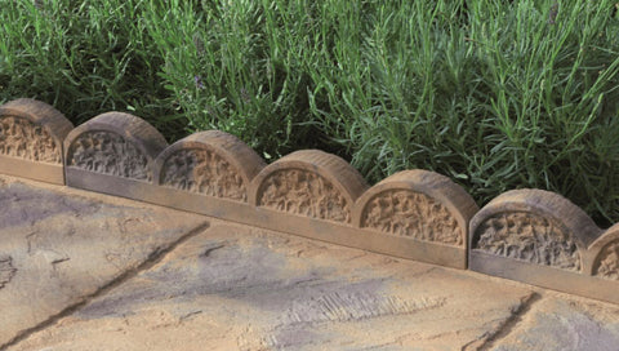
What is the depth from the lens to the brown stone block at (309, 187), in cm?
316.8
